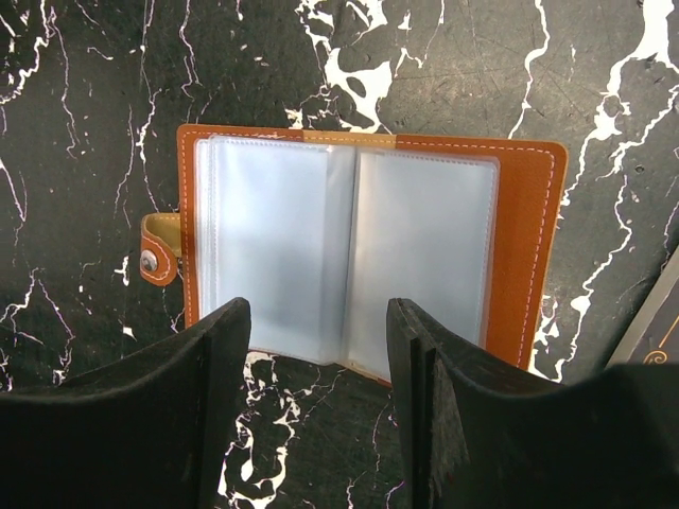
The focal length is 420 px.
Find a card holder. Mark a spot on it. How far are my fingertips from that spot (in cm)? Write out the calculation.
Where the fingertips would meet: pixel (317, 305), depth: about 14.9 cm
Card holder: pixel (439, 222), depth: about 14.3 cm
Forward = object depth - fingertip depth = 14.3 - 14.9 = -0.6 cm
Right of the fingertips: about 4.2 cm
Down from the fingertips: about -2.9 cm
Straight-line distance = sqrt(forward^2 + right^2 + down^2) = sqrt((-0.6)^2 + 4.2^2 + (-2.9)^2) = 5.1 cm
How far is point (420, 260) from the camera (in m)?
0.152
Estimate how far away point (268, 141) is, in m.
0.168
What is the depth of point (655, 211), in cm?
15.4
